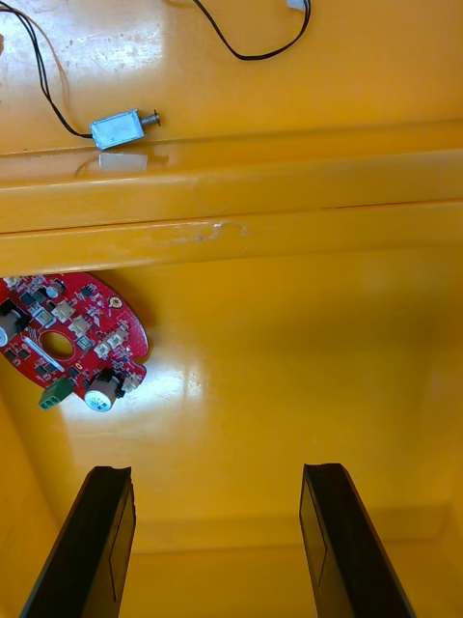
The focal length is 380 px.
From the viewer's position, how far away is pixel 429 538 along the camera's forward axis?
295 millimetres

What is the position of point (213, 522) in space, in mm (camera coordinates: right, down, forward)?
(-7, 171, 289)

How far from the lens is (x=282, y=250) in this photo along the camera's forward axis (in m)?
0.12

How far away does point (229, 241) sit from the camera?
4.85 inches

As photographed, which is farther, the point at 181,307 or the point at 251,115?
the point at 181,307

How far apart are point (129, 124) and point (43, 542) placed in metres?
0.29

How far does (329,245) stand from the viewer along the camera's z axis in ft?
0.41

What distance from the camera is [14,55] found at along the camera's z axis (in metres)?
0.16

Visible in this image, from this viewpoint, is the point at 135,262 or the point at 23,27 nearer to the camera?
the point at 135,262

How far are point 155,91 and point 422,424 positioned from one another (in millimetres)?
247

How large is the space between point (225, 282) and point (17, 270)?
0.336ft

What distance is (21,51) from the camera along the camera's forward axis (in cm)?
15.6

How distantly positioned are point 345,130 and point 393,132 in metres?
0.02

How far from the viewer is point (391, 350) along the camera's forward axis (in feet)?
0.72

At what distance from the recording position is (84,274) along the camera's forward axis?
7.20 inches

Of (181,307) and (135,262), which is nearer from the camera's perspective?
(135,262)

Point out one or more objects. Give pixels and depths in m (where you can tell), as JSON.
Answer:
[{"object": "black cable", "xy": [253, 57]}, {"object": "round red circuit board", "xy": [71, 334], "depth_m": 0.203}]

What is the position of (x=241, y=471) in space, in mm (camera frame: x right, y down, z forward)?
(14, 120, 265)
